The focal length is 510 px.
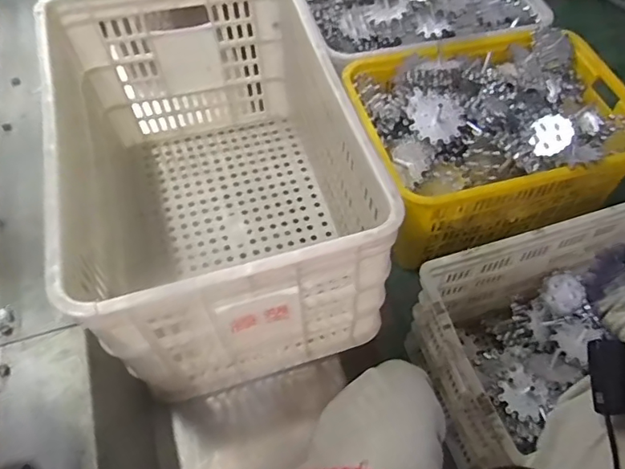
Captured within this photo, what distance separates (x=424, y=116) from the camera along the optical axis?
53.26 inches

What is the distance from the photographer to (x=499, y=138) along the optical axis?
4.166 feet

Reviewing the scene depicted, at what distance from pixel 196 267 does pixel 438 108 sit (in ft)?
2.578

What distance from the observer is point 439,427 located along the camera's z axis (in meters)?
0.645

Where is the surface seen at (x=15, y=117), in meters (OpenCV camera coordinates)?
(-0.405, -0.158, 0.772)

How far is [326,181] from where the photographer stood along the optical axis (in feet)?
2.982

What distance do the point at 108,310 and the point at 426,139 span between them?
102.7 centimetres

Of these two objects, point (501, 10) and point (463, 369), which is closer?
point (463, 369)

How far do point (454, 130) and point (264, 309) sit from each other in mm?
898

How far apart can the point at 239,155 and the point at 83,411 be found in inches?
21.39

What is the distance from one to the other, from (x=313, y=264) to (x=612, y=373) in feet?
1.039

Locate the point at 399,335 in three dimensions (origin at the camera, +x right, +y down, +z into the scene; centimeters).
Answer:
(26.6, 30.8, 150.9)

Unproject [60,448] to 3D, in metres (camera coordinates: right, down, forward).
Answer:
(-0.242, 0.209, 0.510)

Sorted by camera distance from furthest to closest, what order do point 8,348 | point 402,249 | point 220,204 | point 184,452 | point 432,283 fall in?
point 402,249
point 432,283
point 220,204
point 184,452
point 8,348

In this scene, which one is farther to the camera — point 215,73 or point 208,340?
point 215,73

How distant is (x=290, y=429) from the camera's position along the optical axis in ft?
2.205

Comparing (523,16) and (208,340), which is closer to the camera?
(208,340)

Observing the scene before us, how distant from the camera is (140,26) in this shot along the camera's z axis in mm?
824

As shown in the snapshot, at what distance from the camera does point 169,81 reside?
0.903m

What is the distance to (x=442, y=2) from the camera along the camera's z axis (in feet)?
4.894

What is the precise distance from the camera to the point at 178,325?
55.9 cm

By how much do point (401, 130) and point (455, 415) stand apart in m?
0.765

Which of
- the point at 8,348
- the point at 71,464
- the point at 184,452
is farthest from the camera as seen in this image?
the point at 184,452
